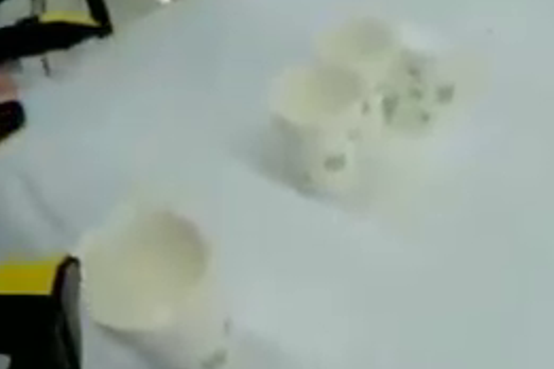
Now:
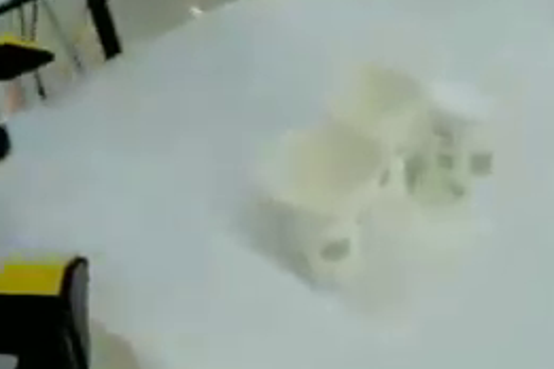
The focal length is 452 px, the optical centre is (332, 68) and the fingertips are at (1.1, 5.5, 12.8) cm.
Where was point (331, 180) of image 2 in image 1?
[328, 104]
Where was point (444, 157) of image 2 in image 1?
[415, 91]
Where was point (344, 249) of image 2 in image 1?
[342, 162]
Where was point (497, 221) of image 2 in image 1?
[462, 142]
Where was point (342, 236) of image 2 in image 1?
[339, 151]
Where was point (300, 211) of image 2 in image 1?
[303, 129]
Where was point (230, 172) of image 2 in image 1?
[233, 118]
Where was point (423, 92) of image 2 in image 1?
[397, 40]
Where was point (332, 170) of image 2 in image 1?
[328, 97]
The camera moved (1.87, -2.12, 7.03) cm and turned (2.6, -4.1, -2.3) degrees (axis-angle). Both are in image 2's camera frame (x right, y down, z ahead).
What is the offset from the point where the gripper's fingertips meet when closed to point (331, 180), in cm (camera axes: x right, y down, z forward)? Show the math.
Same point in image 1: (328, 104)
Lens distortion: small
Without the rotation = (328, 104) rotated by (-2.6, 4.1, 2.3) degrees = (359, 125)
Disparity in y = 125 - 180 = -55 px
Pixels from centre = 125 - 68 = 57 px
Depth = (focal length * move down - pixels from centre * move ahead) / disparity = (452 * (-2.12) - 57 * 7.03) / (-55) = (-958.24 - 400.71) / (-55) = -1358.95 / (-55) = 24.7 cm
Right of the camera ≈ 0.0 cm
Down from the camera ≈ 6.3 cm
From the fingertips = (right, down, depth) - fingertips = (0.0, 6.3, 24.7) - (1.1, 5.5, 12.8) = (-1.1, 0.8, 11.9) cm
Is that point where the fingertips would close? no
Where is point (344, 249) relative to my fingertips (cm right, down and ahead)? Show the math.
Same point in image 1: (342, 162)
Lens distortion: too large to triangulate
Estimated depth ≈ 24.9 cm
Right of the camera ≈ 0.7 cm
Down from the camera ≈ 10.6 cm
From the fingertips = (right, down, depth) - fingertips = (0.7, 10.6, 24.9) - (1.1, 5.5, 12.8) = (-0.4, 5.1, 12.1) cm
Is that point where the fingertips would close? no
